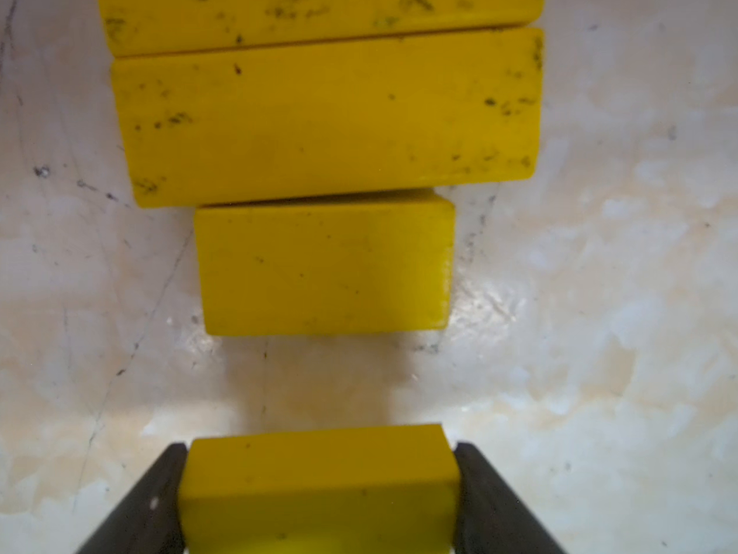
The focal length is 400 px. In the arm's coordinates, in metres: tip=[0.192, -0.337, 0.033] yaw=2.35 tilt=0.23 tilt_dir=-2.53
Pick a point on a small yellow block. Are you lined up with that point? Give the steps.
Small yellow block: pixel (315, 509)
Spot straight below the gripper: (317, 468)
Offset right in the image ≈ -0.001 m
Offset up in the image ≈ 0.002 m
Image right, in the arm's axes = (cos(yaw), sin(yaw)) = (cos(2.35), sin(2.35)) = (-0.703, 0.711)
Image up, in the arm's axes = (-sin(yaw), cos(yaw)) = (-0.711, -0.703)
Move = offset right · image right + offset up · image up = -0.001 · (-0.703, 0.711) + 0.002 · (-0.711, -0.703) = (-0.001, -0.002) m
Goal = tip + move = (0.192, -0.337) + (-0.001, -0.002) = (0.191, -0.339) m
Distance to move = √((-0.001)² + (-0.002)²) = 0.002 m
Lined up (within 0.02 m)? 0.002 < 0.02, so yes
